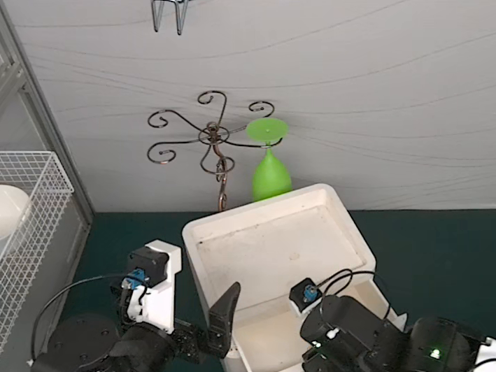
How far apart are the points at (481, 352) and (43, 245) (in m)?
0.616
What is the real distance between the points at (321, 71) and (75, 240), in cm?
69.9
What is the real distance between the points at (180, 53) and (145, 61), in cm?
6.9
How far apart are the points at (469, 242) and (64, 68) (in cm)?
92.1
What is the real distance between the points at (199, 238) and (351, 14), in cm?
48.6
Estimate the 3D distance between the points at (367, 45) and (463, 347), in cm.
67.1
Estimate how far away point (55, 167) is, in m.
0.780
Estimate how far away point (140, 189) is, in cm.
120.5
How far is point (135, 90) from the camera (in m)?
1.008
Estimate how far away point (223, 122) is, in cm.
95.9
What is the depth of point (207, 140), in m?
0.920
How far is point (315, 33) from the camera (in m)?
0.935
